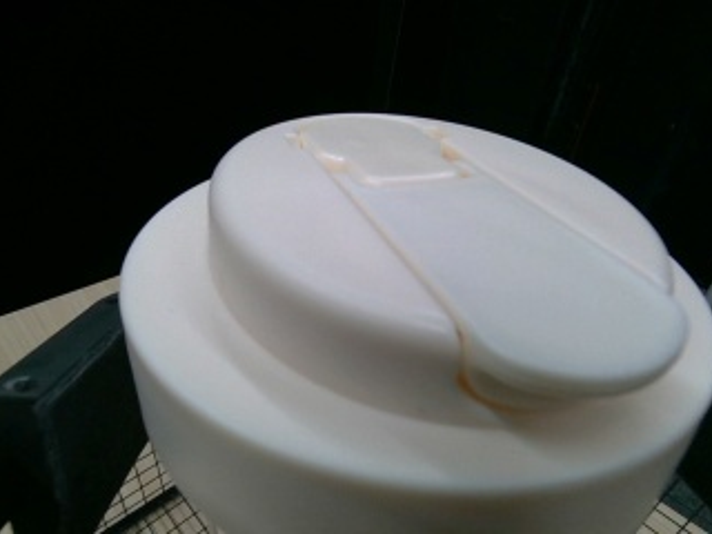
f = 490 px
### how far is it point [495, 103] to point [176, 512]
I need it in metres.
1.39

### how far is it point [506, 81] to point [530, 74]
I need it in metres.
0.07

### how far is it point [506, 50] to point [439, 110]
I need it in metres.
0.27

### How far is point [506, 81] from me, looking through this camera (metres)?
1.39

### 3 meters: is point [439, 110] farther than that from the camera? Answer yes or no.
no

